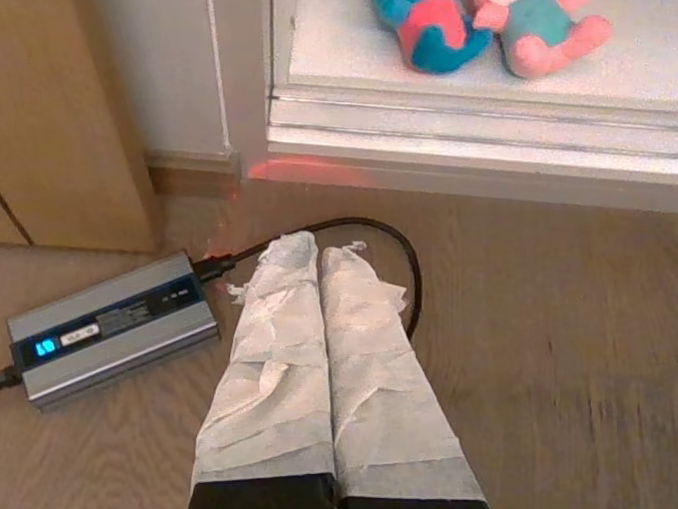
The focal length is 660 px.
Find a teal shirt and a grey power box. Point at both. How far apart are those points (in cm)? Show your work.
Teal shirt: at (535, 16), depth ≈ 77.2 cm
Grey power box: at (112, 330), depth ≈ 72.7 cm
Offset in the image plane ≈ 61.5 cm
Depth offset = 77.2 - 72.7 = 4.5 cm
Straight-line distance = sqrt(offset in the image plane^2 + depth offset^2) = sqrt(61.5^2 + 4.5^2) = 61.7 cm
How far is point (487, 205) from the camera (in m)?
0.838
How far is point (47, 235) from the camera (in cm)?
78.2
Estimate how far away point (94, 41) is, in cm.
51.5
